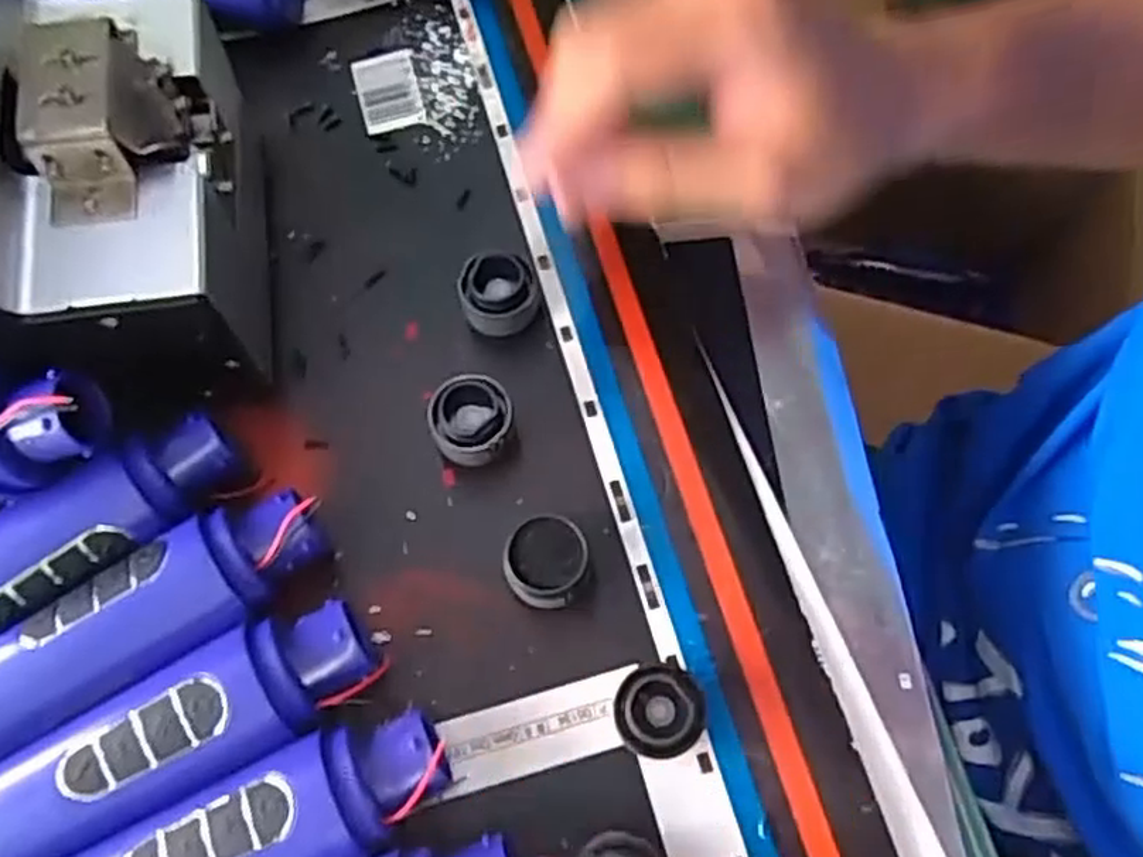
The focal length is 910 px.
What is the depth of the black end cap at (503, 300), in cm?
34.8
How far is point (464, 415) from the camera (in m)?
0.320
